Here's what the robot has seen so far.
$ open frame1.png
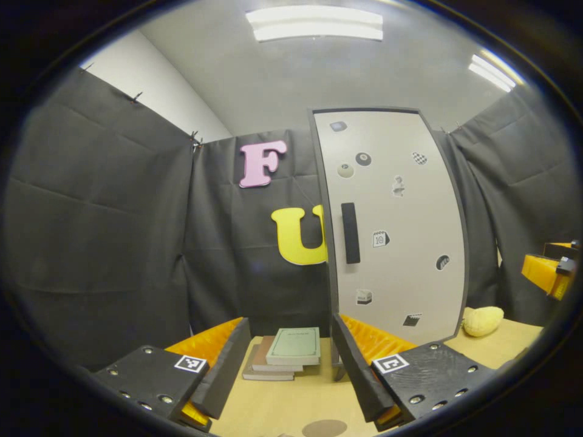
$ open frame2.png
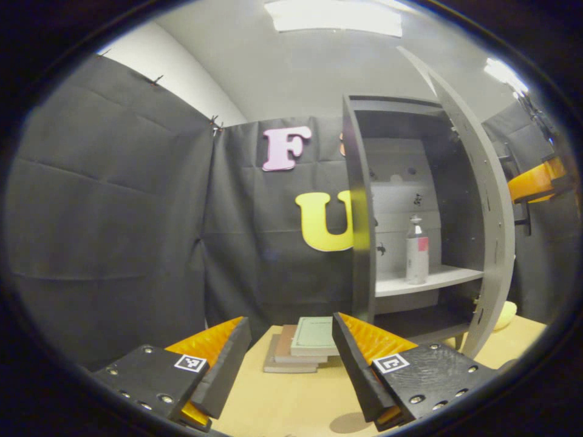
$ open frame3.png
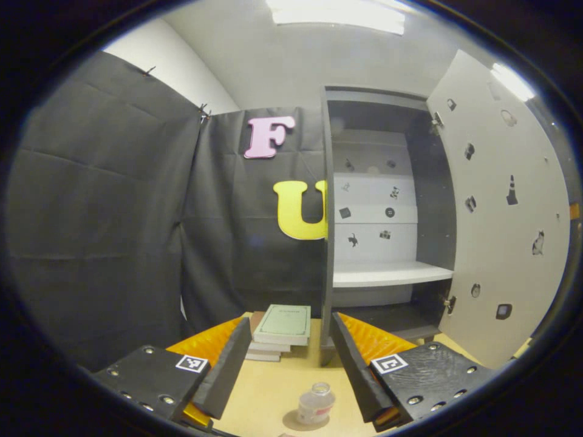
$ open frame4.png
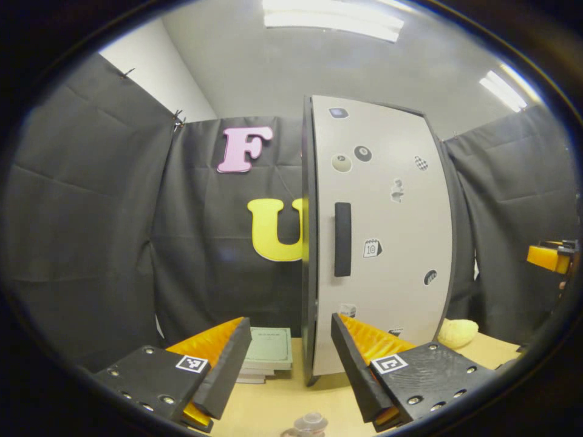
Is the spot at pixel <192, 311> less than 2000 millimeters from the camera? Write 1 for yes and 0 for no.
1
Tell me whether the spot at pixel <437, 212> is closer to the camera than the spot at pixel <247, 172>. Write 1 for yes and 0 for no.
1
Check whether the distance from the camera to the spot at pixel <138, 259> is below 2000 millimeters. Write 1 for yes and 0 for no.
1
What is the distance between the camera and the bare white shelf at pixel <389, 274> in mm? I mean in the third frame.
511 millimeters
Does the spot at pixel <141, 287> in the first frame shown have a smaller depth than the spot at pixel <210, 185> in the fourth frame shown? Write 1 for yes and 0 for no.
1
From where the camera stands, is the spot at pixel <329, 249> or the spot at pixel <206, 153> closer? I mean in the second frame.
the spot at pixel <329, 249>
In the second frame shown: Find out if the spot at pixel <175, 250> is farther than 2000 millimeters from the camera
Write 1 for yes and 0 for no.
0
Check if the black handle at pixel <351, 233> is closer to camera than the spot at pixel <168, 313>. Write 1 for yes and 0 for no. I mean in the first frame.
1
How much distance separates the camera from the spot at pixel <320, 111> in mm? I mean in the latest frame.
476 millimeters
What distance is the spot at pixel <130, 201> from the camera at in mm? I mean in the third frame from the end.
657 millimeters
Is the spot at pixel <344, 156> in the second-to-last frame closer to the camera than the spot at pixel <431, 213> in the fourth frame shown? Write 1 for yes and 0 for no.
0
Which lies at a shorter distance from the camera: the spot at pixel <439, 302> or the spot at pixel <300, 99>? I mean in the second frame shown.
the spot at pixel <439, 302>
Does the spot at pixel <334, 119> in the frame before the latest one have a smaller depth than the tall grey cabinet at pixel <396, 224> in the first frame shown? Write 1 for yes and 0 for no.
0
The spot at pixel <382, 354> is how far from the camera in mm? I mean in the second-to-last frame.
76 millimeters
